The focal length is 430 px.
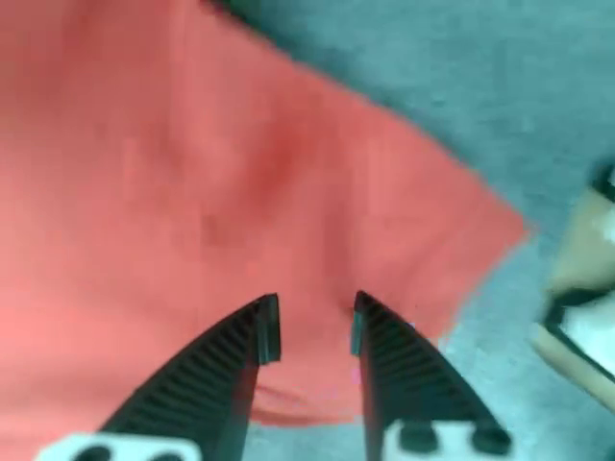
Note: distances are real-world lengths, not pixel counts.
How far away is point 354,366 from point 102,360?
9.4 centimetres

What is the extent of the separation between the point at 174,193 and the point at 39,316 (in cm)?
7.0

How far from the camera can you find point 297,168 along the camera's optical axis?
0.134 m

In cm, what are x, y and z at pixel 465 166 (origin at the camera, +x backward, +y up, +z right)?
(-14.1, 2.1, 5.2)

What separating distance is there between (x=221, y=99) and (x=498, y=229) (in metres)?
0.099

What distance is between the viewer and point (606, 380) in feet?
0.562

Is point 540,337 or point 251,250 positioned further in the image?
point 540,337

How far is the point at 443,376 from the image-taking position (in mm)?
93

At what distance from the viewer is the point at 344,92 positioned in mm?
132

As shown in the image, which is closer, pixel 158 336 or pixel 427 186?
pixel 427 186

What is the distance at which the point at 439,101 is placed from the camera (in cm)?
13.4

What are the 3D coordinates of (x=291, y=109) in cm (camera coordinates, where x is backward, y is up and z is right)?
(-12.8, 3.6, -0.4)

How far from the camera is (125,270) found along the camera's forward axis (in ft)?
0.484

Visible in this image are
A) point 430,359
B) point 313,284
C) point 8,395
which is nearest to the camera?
point 430,359

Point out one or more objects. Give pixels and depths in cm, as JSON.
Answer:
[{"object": "red shirt", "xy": [193, 192], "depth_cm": 13.7}]

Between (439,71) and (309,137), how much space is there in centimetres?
4.4

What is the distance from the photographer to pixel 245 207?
0.454 feet

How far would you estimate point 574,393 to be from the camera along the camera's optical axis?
171 millimetres
